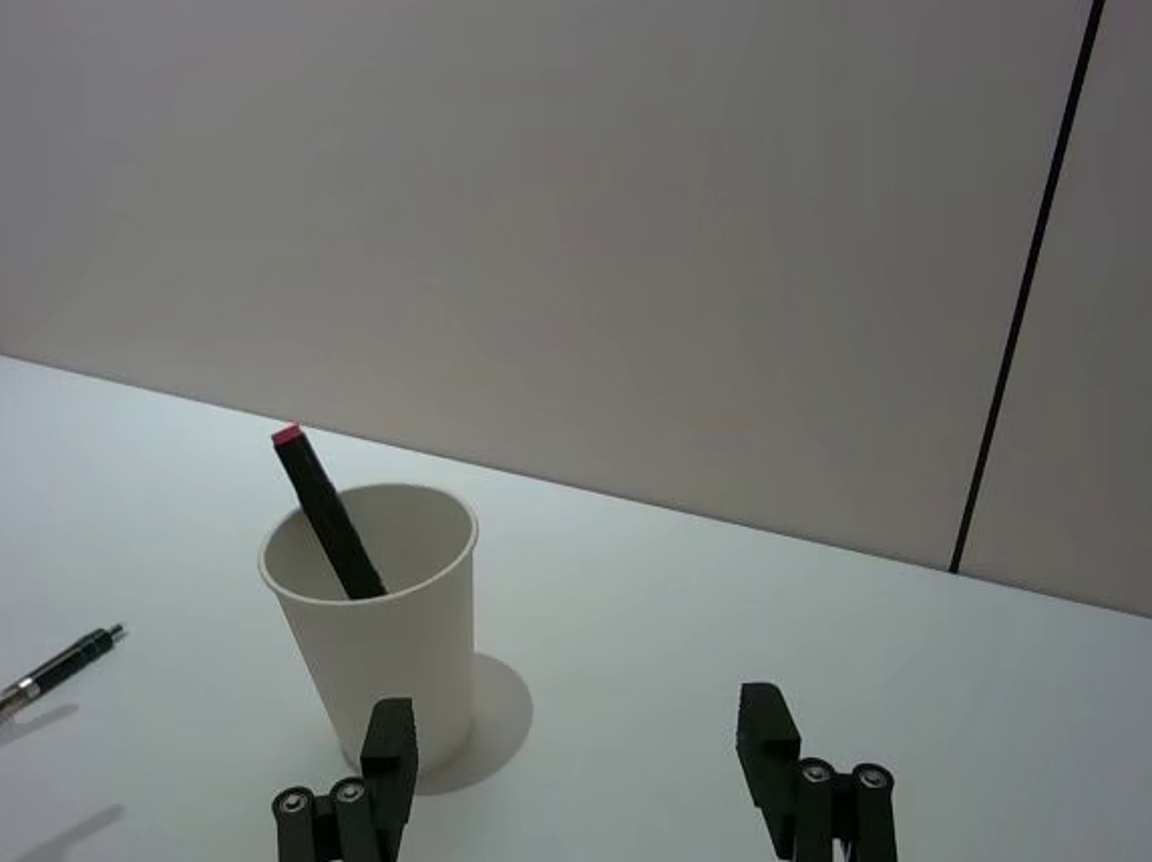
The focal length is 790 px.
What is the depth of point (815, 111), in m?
0.388
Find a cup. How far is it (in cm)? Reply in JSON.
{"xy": [397, 643], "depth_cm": 30.7}
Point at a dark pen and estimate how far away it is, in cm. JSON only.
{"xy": [1, 708], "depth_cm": 40.3}
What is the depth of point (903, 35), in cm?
35.7
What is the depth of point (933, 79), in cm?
36.0
